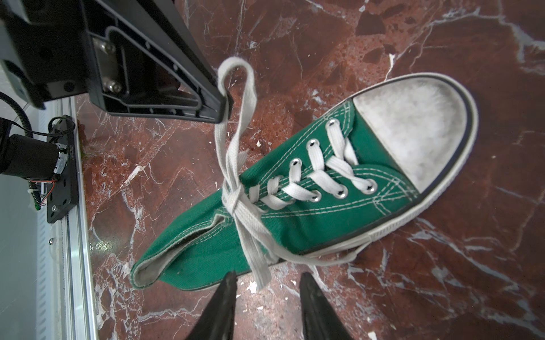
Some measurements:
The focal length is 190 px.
Operator: Measure how far the knot @ [236, 200] and point [273, 164] are from each other. Use cm.
Robot: 4.5
Operator: Which one is farther, camera-wise: the knot @ [236, 200] or point [458, 44]?
Robot: point [458, 44]
Operator: please estimate depth for point [273, 164]
Use cm.
Robot: 14.9
Operator: Distance of point [207, 321] from the lens, in cm?
Robot: 6.5
